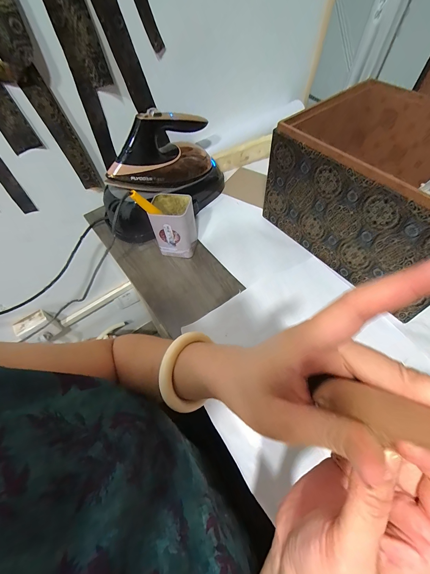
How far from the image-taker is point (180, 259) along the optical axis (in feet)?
1.790

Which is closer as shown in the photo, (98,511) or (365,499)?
(365,499)

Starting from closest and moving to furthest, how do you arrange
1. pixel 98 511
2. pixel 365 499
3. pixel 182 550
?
1. pixel 365 499
2. pixel 98 511
3. pixel 182 550

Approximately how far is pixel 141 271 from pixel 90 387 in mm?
315

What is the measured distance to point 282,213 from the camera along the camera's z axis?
545 mm

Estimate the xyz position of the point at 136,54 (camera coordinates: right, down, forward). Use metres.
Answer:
(-0.145, -0.429, 0.487)

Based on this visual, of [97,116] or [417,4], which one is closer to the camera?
[97,116]

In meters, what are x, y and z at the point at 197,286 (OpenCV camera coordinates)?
(-0.033, 0.000, 0.505)

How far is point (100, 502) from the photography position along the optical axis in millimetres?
176

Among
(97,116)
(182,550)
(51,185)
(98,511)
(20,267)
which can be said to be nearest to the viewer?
(98,511)

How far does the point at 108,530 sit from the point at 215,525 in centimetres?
10.9

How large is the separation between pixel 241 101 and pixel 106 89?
18.67 inches

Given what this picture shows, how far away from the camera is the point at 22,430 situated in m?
0.176

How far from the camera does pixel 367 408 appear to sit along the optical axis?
0.124 meters

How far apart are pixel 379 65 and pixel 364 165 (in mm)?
478

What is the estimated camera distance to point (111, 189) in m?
0.506

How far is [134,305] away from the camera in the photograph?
0.970m

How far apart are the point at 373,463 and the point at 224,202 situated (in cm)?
58.3

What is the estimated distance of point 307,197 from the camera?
470 millimetres

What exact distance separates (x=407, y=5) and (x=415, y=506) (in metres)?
0.873

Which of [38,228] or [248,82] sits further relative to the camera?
[248,82]

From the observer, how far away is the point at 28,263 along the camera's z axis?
1.901 feet

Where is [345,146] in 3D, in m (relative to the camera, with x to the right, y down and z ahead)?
(0.291, -0.311, 0.584)
